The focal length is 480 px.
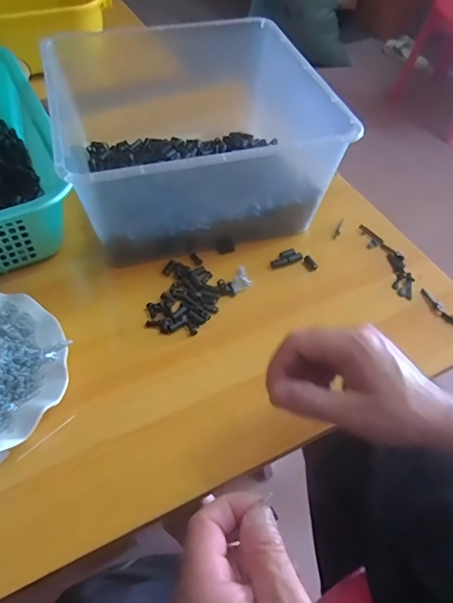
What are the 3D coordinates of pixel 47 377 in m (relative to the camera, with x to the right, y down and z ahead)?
(-0.161, 0.068, 0.430)

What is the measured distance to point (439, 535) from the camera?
0.438 metres

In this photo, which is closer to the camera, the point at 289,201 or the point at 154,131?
the point at 289,201

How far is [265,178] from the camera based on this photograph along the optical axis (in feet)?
1.589

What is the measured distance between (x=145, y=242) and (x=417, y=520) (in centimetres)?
38.6

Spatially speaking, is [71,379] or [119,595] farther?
[71,379]

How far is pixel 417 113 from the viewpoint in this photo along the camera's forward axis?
5.752ft

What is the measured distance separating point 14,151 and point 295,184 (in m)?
0.371

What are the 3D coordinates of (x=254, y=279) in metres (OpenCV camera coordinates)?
(0.031, -0.024, 0.527)

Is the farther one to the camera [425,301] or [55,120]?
[425,301]

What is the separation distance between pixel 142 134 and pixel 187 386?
44.2 centimetres

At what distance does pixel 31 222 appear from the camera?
479 millimetres

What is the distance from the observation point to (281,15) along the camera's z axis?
1781mm

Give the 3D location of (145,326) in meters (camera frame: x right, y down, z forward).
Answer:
(-0.083, 0.026, 0.489)

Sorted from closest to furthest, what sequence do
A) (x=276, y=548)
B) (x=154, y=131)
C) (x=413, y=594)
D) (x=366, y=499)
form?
(x=276, y=548)
(x=413, y=594)
(x=366, y=499)
(x=154, y=131)

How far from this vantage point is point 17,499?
39.0 cm

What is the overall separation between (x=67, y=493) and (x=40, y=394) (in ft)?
0.286

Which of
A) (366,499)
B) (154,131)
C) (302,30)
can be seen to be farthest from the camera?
(302,30)

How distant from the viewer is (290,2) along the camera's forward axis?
1.722 metres

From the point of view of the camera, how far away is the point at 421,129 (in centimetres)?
174.3

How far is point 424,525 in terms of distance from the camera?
445 millimetres

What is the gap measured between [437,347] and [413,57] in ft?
5.853

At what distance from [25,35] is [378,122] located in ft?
4.789
